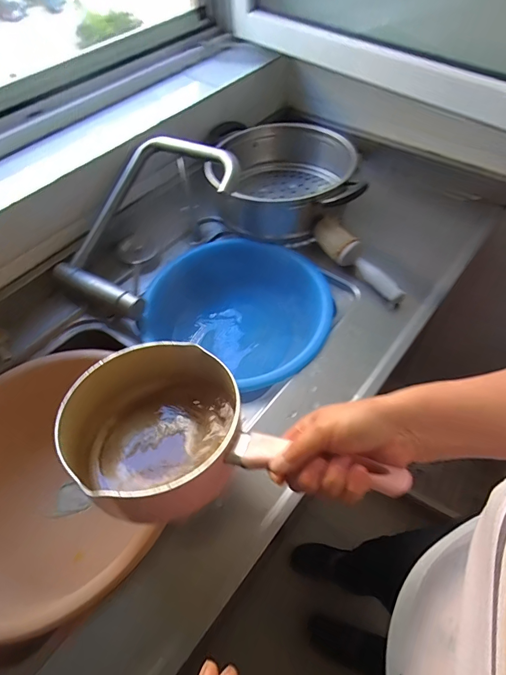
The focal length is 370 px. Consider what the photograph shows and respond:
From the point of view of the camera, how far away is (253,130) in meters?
0.827

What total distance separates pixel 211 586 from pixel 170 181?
66.8 cm

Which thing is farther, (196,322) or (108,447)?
(196,322)

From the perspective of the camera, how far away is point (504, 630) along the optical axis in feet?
0.637

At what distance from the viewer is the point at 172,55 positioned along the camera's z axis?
81.2 cm

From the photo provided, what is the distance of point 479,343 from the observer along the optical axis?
98.1cm

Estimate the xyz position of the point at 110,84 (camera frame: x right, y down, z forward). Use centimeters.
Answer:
(-30.3, -53.6, 79.9)

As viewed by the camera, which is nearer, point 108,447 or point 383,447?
point 383,447

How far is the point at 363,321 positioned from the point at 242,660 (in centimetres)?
93.2

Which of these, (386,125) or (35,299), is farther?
(386,125)

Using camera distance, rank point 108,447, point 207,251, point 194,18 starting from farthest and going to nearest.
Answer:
point 194,18
point 207,251
point 108,447

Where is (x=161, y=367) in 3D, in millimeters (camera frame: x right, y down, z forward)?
(-112, 37, 454)

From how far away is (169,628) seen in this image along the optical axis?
1.526 feet

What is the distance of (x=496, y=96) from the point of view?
0.566 m

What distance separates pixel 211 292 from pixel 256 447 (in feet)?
1.507

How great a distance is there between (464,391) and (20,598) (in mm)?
589

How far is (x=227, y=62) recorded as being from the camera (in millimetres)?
852

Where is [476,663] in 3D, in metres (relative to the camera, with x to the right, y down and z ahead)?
(0.121, 0.177, 0.202)

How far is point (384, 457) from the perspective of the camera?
0.311 m

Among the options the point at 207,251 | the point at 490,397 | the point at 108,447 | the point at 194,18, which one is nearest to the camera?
the point at 490,397

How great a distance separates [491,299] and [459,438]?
780mm

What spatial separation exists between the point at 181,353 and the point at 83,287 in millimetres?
306

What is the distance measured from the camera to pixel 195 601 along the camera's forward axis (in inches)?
19.20
